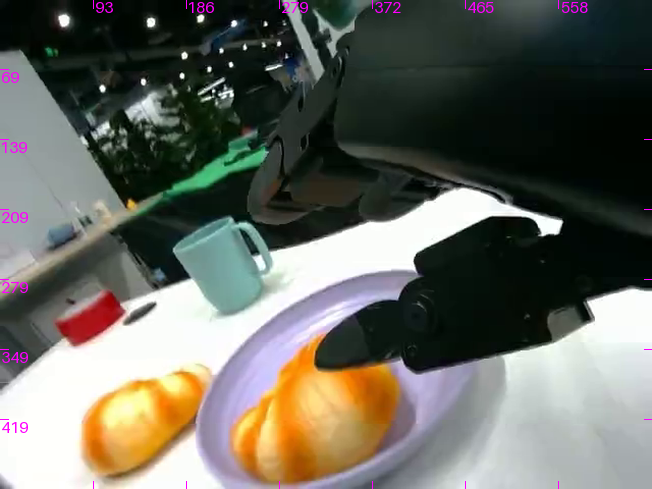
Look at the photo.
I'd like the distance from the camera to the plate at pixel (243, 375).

0.32 metres.

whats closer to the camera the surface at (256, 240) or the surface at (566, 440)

The surface at (566, 440).

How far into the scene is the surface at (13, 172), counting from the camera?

1.77 metres.

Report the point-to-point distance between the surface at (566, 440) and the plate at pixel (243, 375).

0.23 metres.

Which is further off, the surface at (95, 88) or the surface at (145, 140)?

The surface at (95, 88).

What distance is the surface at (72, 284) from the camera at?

1.68 metres.

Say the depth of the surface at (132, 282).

1.83 metres.

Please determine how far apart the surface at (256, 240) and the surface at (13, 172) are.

1.89 metres.

